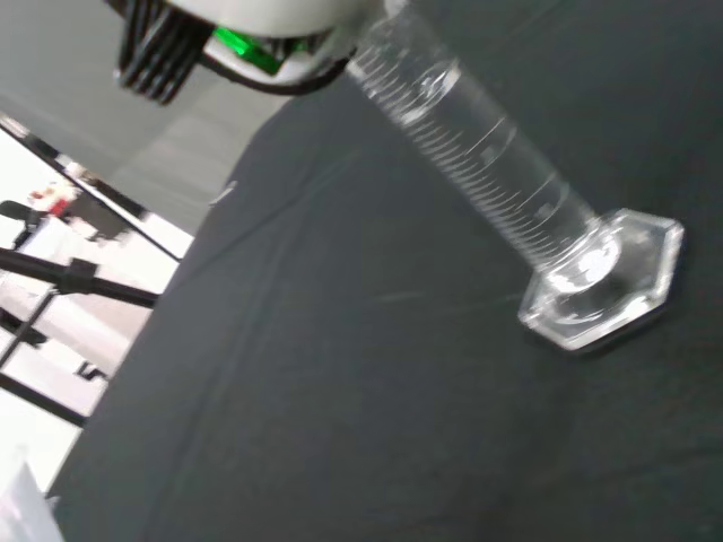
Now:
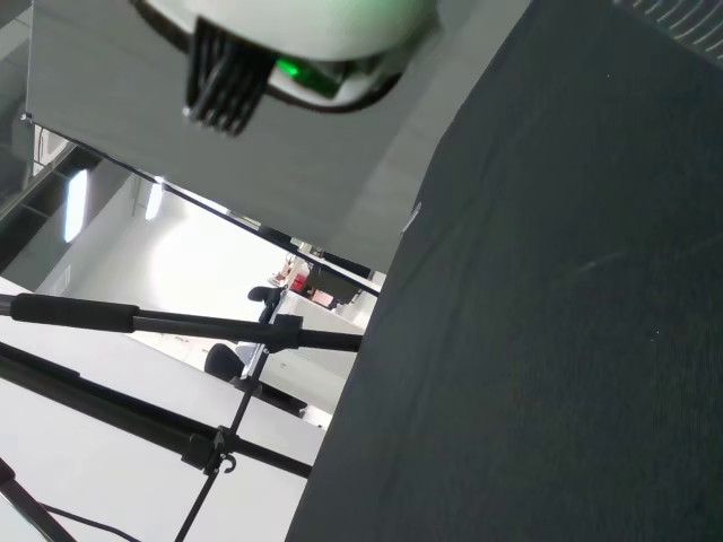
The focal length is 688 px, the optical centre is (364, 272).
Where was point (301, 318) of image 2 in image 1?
[94, 265]
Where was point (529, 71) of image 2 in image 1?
[358, 101]
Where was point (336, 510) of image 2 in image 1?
[120, 453]
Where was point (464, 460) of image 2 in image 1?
[264, 426]
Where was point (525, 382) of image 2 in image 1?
[325, 375]
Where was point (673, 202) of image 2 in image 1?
[452, 272]
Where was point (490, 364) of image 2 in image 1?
[296, 354]
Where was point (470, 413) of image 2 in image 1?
[273, 391]
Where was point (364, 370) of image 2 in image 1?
[159, 329]
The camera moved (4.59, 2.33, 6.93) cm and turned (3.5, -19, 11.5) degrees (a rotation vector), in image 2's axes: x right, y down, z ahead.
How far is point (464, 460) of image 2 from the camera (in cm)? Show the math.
In image 1: (264, 426)
Lens distortion: small
Corrected for the turn = (264, 426) rotated by (-3.5, 19, -11.5) degrees = (532, 468)
Disparity in x = 532 - 464 = 68 px
Pixels from centre = 532 - 364 = 168 px
Depth = (focal length * move right - pixels from centre * move ahead) / disparity = (688 * 4.59 - 168 * 6.93) / 68 = (3157.92 - 1164.24) / 68 = 1993.68 / 68 = 29.3 cm
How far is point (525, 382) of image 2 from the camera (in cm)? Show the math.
In image 1: (325, 375)
Lens distortion: small
Corrected for the turn = (325, 375) rotated by (-3.5, 19, -11.5) degrees = (585, 406)
Disparity in x = 585 - 525 = 60 px
Pixels from centre = 585 - 364 = 221 px
Depth = (focal length * move right - pixels from centre * move ahead) / disparity = (688 * 4.59 - 221 * 6.93) / 60 = (3157.92 - 1531.53) / 60 = 1626.39 / 60 = 27.1 cm
